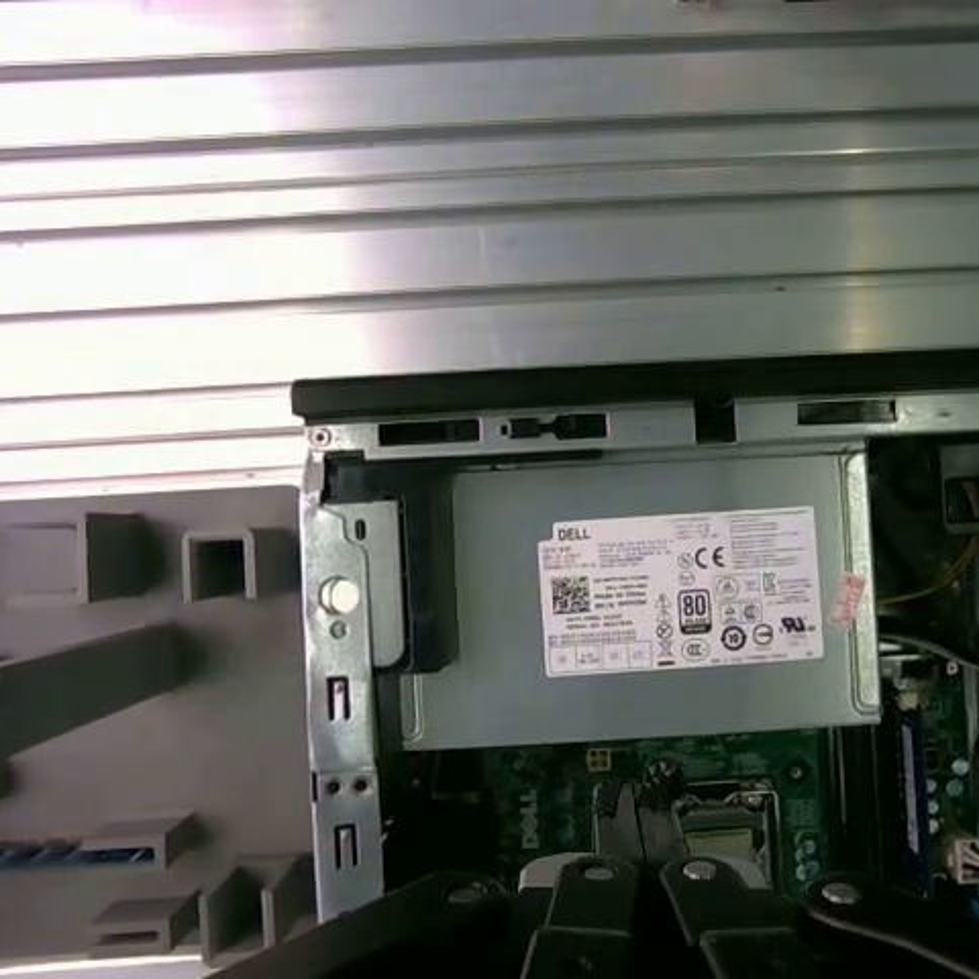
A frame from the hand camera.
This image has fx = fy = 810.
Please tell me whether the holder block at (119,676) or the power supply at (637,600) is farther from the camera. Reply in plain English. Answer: Of the holder block at (119,676) and the power supply at (637,600), the camera is farther from the holder block.
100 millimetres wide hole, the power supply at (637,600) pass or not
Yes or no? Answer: yes
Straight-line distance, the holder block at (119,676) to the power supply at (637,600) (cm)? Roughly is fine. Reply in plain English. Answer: A straight line from the holder block at (119,676) to the power supply at (637,600) would be 23 centimetres long.
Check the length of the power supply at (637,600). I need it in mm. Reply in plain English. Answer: The maximum extent of the power supply at (637,600) is roughly 111 millimetres.
